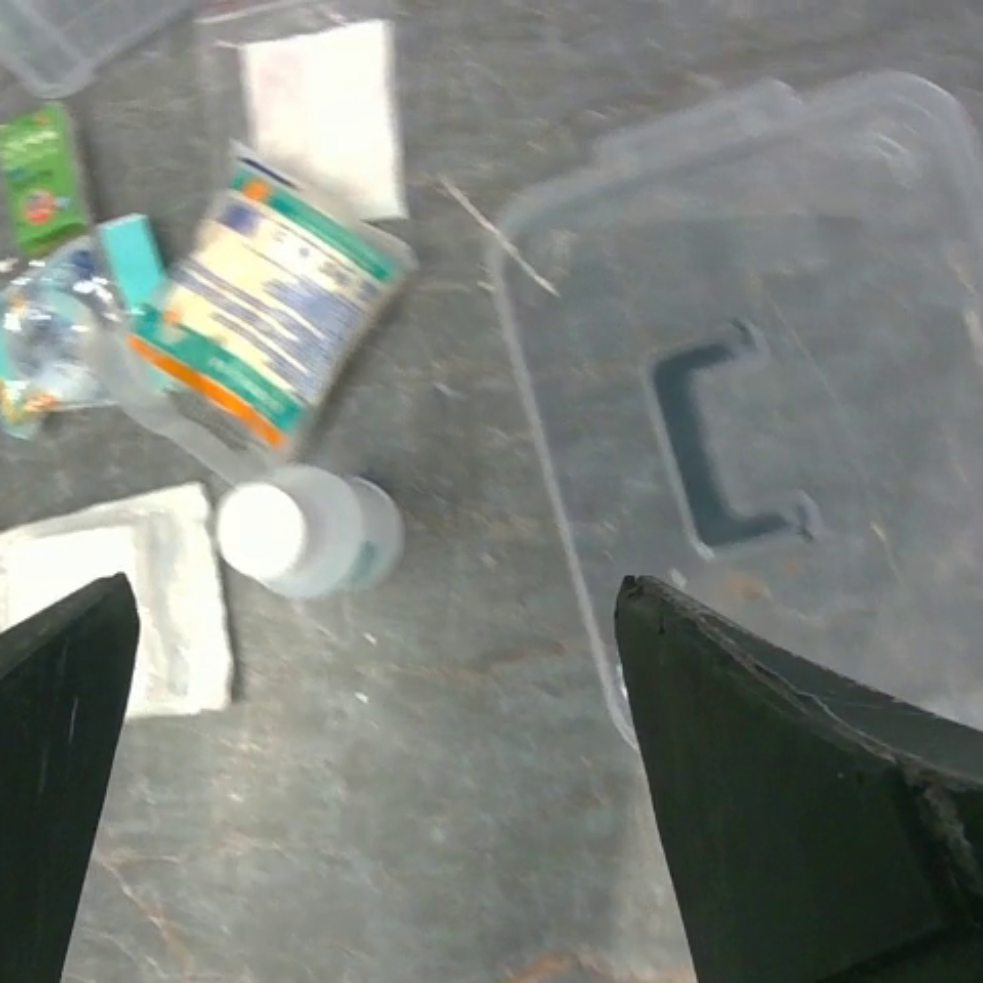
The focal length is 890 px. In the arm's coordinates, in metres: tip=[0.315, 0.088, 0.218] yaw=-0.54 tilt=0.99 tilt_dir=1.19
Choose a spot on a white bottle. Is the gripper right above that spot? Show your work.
White bottle: pixel (312, 527)
Spot straight below the gripper: (499, 578)
Error right in the picture ≈ -0.047 m
Error up in the picture ≈ 0.017 m
Picture right, in the arm's axes = (cos(yaw), sin(yaw)) = (cos(-0.54), sin(-0.54)) = (0.858, -0.514)
Picture up, in the arm's axes = (-sin(yaw), cos(yaw)) = (0.514, 0.858)
Move = error right × picture right + error up × picture up = -0.047 × (0.858, -0.514) + 0.017 × (0.514, 0.858) = (-0.032, 0.039) m
New position = tip + move = (0.315, 0.088) + (-0.032, 0.039) = (0.283, 0.127) m
Distance to move = √((-0.032)² + 0.039²) = 0.050 m
Lined up (within 0.02 m)? 0.050 ≥ 0.02, so no
